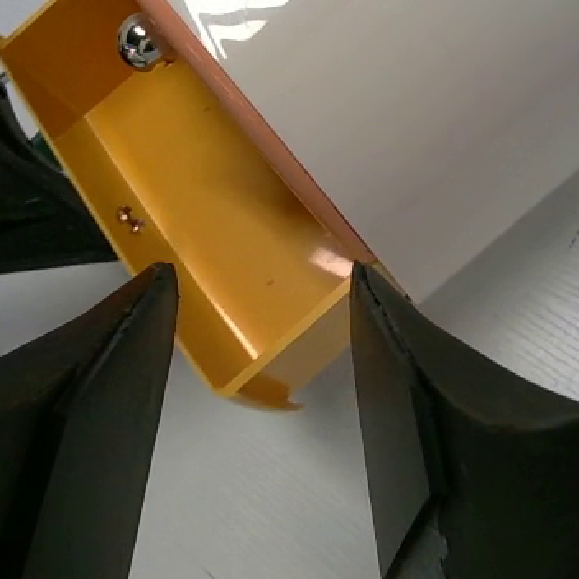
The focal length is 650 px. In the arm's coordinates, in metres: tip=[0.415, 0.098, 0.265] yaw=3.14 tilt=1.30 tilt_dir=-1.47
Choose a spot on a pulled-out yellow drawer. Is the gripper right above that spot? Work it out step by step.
Pulled-out yellow drawer: pixel (170, 176)
Where the gripper would land: (428, 394)
Gap right in the picture ≈ -0.113 m
Gap up in the picture ≈ 0.106 m
Picture right, in the arm's axes = (cos(yaw), sin(yaw)) = (cos(3.14), sin(3.14)) = (-1.000, 0.002)
Picture up, in the arm's axes = (-sin(yaw), cos(yaw)) = (-0.002, -1.000)
Move = gap right × picture right + gap up × picture up = -0.113 × (-1.000, 0.002) + 0.106 × (-0.002, -1.000) = (0.113, -0.106) m
New position = tip + move = (0.415, 0.098) + (0.113, -0.106) = (0.528, -0.008) m
Length of the move = √(0.113² + (-0.106)²) = 0.155 m
Lined up (within 0.02 m)? 0.155 ≥ 0.02, so no
